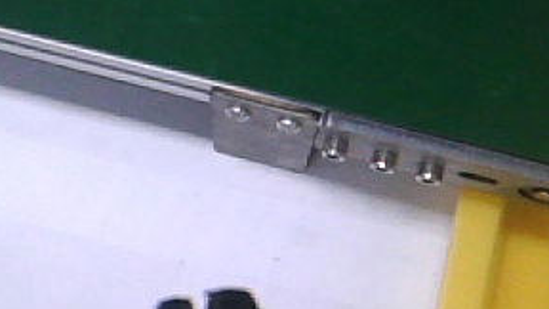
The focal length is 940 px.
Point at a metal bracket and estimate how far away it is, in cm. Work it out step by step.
Position in the image: (265, 130)
Endpoints: (212, 118), (313, 141)
Apparent size = sqrt((313 - 212)**2 + (141 - 118)**2) = 104 px
True size ~ 3.2 cm
Distance from the camera = focal length * true size / apparent size = 940 * 3.2 / 104 = 28.9 cm
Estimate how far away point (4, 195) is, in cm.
33.9
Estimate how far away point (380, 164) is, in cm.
28.0
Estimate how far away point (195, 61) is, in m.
0.28
